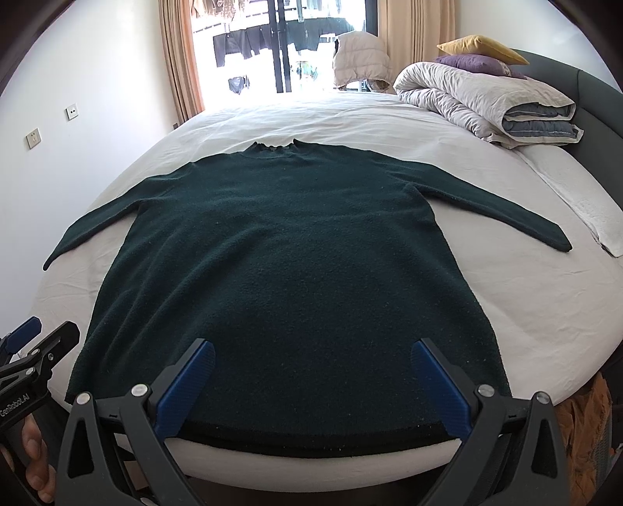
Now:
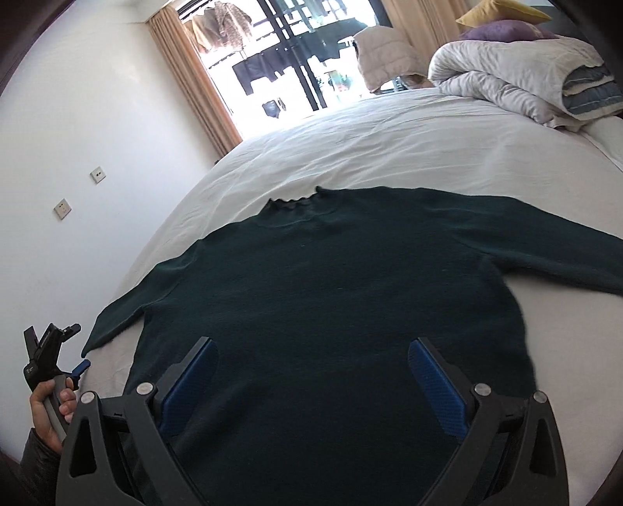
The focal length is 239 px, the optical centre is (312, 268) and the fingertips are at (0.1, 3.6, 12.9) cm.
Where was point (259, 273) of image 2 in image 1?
[251, 179]
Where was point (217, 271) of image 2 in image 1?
[212, 178]
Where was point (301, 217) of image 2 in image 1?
[282, 154]
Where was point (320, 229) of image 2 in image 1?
[298, 161]
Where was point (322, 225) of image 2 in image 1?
[299, 160]
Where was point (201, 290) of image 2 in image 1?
[198, 189]
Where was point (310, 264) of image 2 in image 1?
[291, 176]
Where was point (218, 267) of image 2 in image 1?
[213, 176]
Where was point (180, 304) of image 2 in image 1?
[178, 197]
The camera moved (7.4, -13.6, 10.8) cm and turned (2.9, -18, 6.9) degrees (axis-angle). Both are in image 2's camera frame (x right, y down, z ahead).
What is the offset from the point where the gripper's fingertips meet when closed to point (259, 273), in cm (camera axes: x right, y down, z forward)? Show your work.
Match in image 1: (251, 179)
Lens distortion: too large to triangulate
Depth by eye ≈ 30.0 cm
Right of the camera = (x − centre x) × depth ÷ focal length = (259 − 312) × 30.0 ÷ 239 = -6.7 cm
Down from the camera = (y − centre y) × depth ÷ focal length = (273 − 268) × 30.0 ÷ 239 = 0.6 cm
From the fingertips = (right, down, depth) − fingertips = (-6.7, 0.6, 30.0) − (0.1, 3.6, 12.9) = (-6.8, -3.0, 17.1) cm
Is that point where the fingertips would close? no
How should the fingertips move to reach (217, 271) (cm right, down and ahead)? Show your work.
Match in image 1: (212, 178)
Lens distortion: too large to triangulate
Depth by eye ≈ 33.7 cm
Right of the camera ≈ -14.1 cm
Down from the camera ≈ 0.4 cm
From the fingertips = (right, down, depth) − fingertips = (-14.1, 0.4, 33.7) − (0.1, 3.6, 12.9) = (-14.2, -3.2, 20.8) cm
Is that point where the fingertips would close? no
